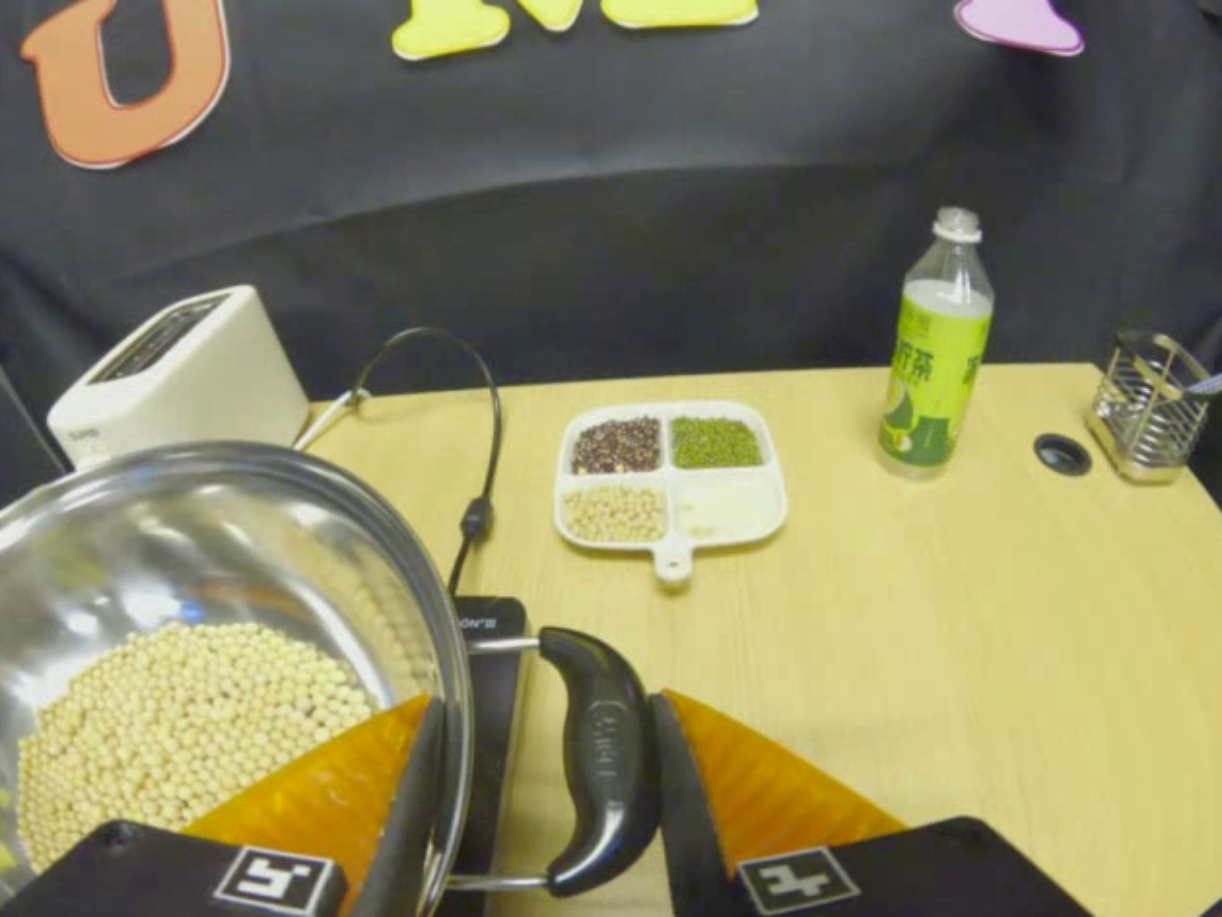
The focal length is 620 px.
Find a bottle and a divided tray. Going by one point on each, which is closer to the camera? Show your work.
Bottle: at (937, 350), depth: about 33.2 cm
Divided tray: at (671, 476), depth: about 42.9 cm
Compare the depths: 33.2 < 42.9
Closer to the camera: bottle
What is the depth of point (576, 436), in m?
0.49
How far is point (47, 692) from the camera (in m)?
0.19
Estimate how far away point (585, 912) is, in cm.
20.7
